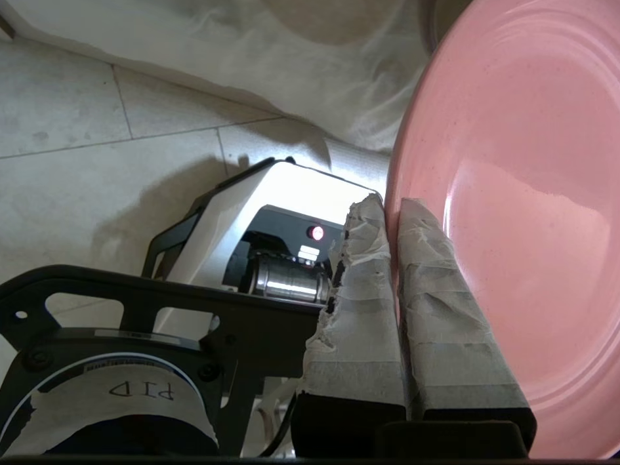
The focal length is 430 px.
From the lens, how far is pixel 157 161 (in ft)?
3.270

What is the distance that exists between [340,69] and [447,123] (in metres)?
0.508

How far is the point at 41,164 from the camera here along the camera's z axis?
92.9 cm

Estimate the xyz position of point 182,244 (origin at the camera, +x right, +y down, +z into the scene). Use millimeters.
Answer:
(-241, 24, 846)

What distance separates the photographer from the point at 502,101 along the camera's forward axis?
0.534ft

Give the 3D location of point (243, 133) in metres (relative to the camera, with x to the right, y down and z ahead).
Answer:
(-0.154, -0.236, 1.043)

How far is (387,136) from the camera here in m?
0.792

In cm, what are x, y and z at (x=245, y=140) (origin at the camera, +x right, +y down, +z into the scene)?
(-15.0, -22.0, 104.8)

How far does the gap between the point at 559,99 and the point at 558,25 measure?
0.029m

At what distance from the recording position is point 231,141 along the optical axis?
1039 millimetres

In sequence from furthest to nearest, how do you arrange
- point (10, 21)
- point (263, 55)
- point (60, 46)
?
1. point (60, 46)
2. point (10, 21)
3. point (263, 55)

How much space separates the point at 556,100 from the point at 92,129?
96.6cm

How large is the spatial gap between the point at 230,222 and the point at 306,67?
13.25 inches

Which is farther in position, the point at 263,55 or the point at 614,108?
the point at 263,55

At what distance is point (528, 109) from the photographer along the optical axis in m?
0.168

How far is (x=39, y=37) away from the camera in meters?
0.812

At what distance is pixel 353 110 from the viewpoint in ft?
2.300

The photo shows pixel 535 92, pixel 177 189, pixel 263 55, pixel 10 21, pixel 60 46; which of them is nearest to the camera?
pixel 535 92

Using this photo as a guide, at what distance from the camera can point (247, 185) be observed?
833mm

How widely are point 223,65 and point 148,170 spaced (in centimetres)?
44.9

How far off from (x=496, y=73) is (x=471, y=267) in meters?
0.077

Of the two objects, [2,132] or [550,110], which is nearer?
[550,110]

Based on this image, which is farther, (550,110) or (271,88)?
(271,88)
